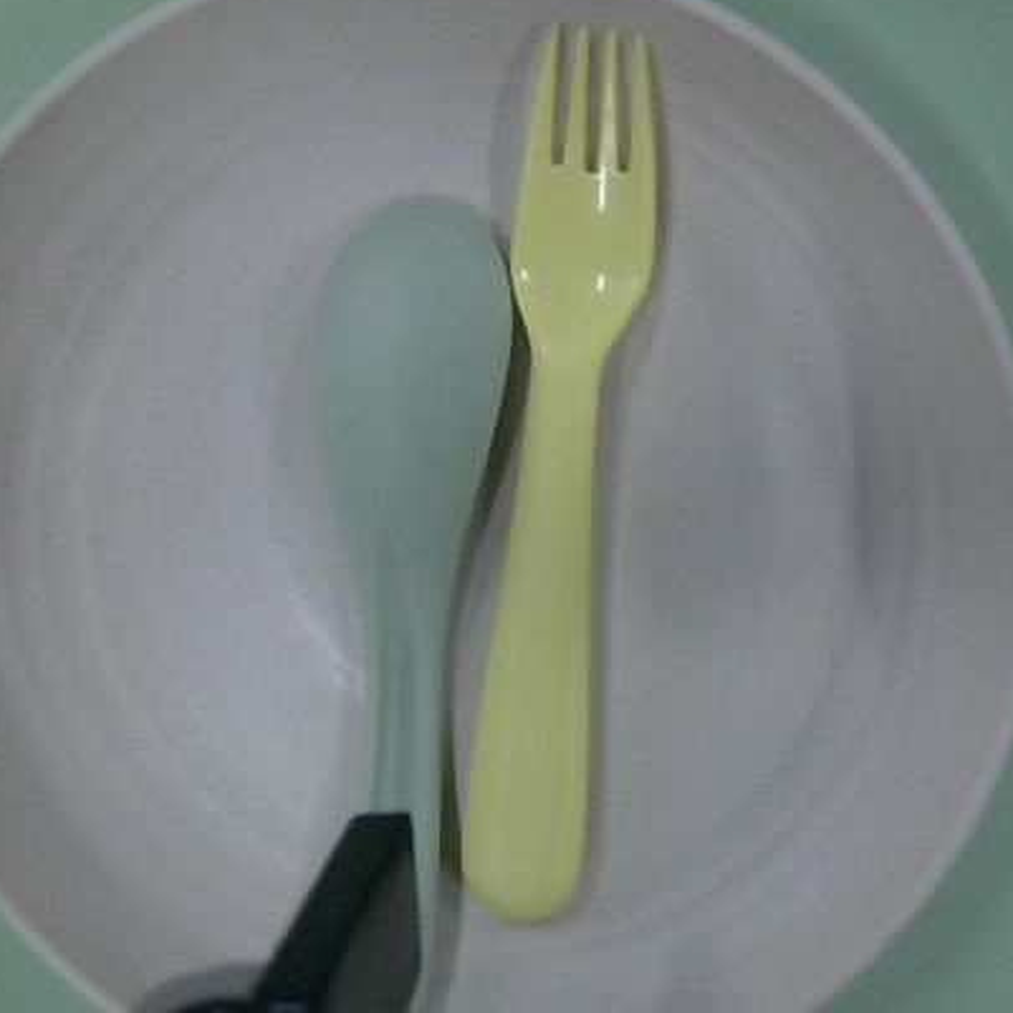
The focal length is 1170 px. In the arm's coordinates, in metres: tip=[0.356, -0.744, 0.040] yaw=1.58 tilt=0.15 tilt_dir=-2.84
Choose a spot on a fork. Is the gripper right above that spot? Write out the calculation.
Fork: at (584, 218)
Where the gripper would land: (758, 739)
Offset right in the image ≈ -0.028 m
Offset up in the image ≈ 0.092 m
Image right, in the arm's axes = (cos(yaw), sin(yaw)) = (cos(1.58), sin(1.58)) = (-0.009, 1.000)
Image up, in the arm's axes = (-sin(yaw), cos(yaw)) = (-1.000, -0.009)
Move = offset right * image right + offset up * image up = -0.028 * (-0.009, 1.000) + 0.092 * (-1.000, -0.009) = (-0.092, -0.029) m
Target = tip + move = (0.356, -0.744) + (-0.092, -0.029) = (0.264, -0.773) m
Distance to move = sqrt((-0.092)^2 + (-0.029)^2) = 0.096 m
Lined up (within 0.02 m)? 0.096 >= 0.02, so no
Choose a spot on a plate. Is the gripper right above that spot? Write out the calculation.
Plate: at (112, 615)
Where the gripper would land: (758, 739)
Offset right in the image ≈ -0.119 m
Offset up in the image ≈ 0.024 m
Image right, in the arm's axes = (cos(yaw), sin(yaw)) = (cos(1.58), sin(1.58)) = (-0.009, 1.000)
Image up, in the arm's axes = (-sin(yaw), cos(yaw)) = (-1.000, -0.009)
Move = offset right * image right + offset up * image up = -0.119 * (-0.009, 1.000) + 0.024 * (-1.000, -0.009) = (-0.023, -0.119) m
Target = tip + move = (0.356, -0.744) + (-0.023, -0.119) = (0.333, -0.863) m
Distance to move = sqrt((-0.023)^2 + (-0.119)^2) = 0.121 m
Lined up (within 0.02 m)? 0.121 >= 0.02, so no
